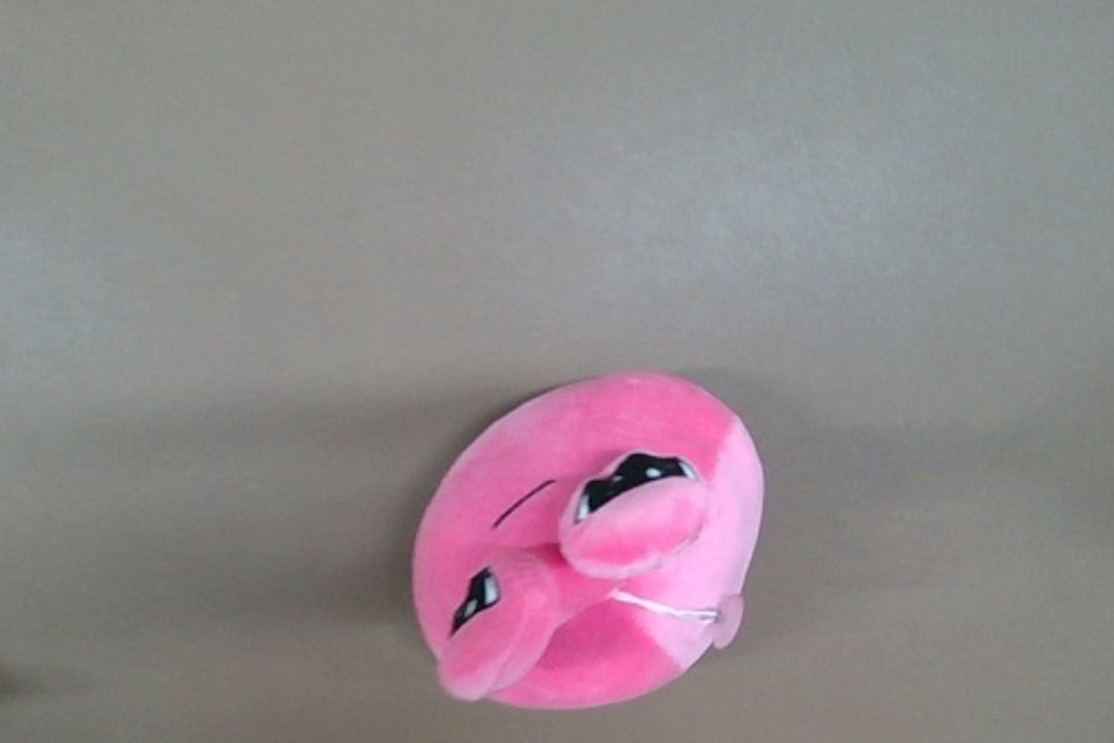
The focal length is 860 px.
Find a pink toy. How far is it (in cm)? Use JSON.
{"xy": [592, 548], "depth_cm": 31.6}
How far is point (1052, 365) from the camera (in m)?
0.462
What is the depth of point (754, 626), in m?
0.507
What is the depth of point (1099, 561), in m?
0.483
